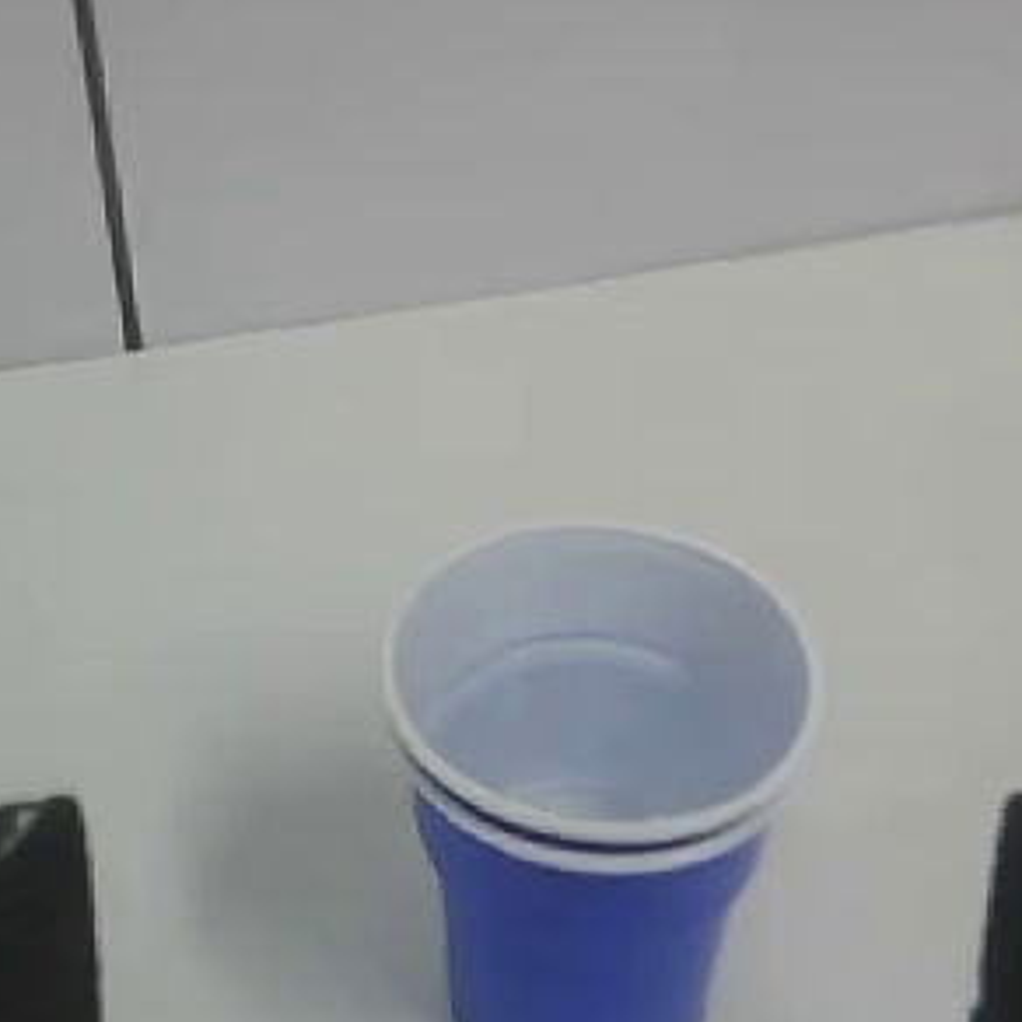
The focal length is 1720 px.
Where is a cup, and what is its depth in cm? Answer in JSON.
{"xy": [600, 684], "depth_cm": 31.2}
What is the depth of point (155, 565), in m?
0.423
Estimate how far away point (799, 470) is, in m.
0.458
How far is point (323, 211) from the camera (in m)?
0.488
